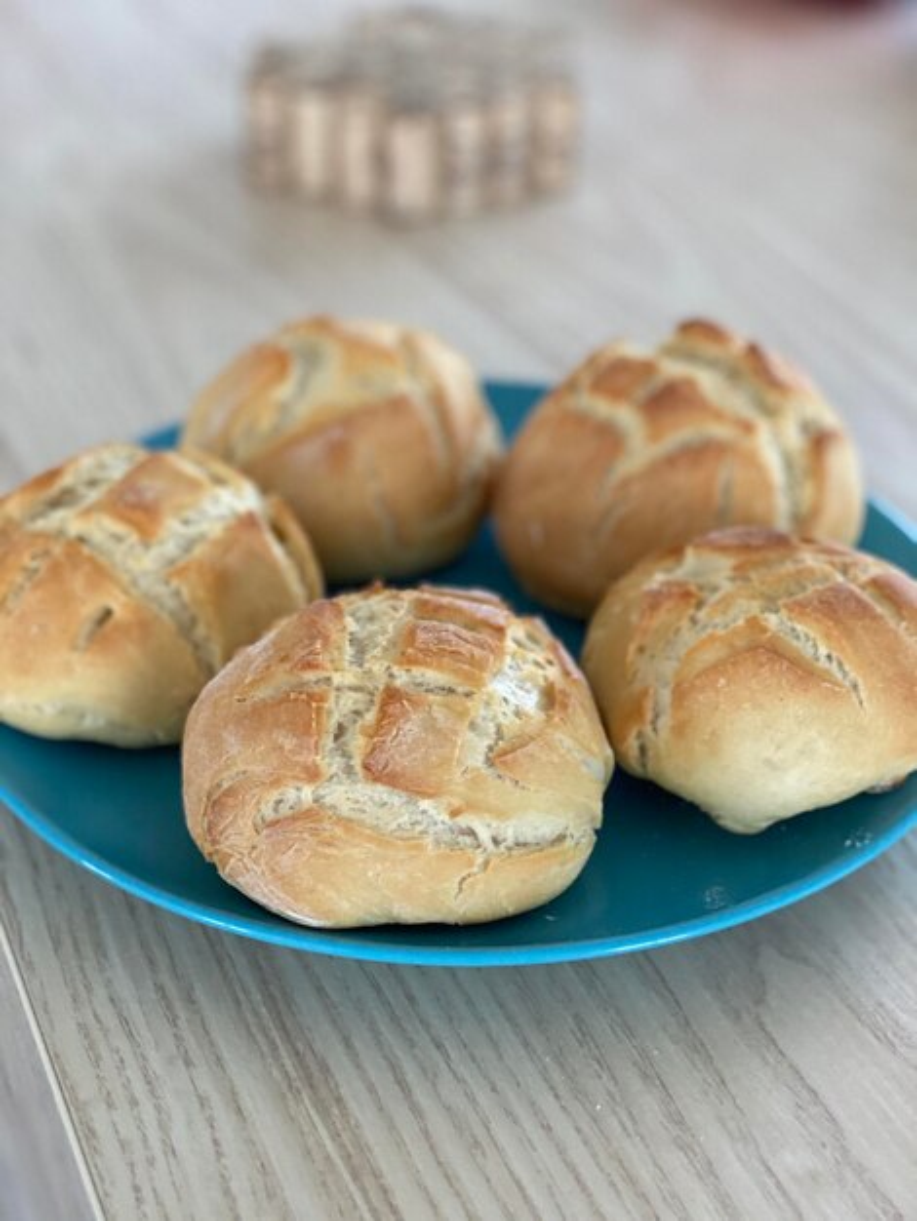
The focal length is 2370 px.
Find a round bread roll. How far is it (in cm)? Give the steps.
Location: (398, 763)
Edge pixels: (184, 775), (609, 751)
Span in the image = √((609 - 184)² + (775 - 751)²) = 426 px
Actual span ≈ 9.8 cm
Depth = focal length × actual span / span in the image = 2370 × 9.8 / 426 = 54.5 cm
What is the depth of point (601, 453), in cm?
66.1
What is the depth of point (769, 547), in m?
0.60
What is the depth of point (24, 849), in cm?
61.4
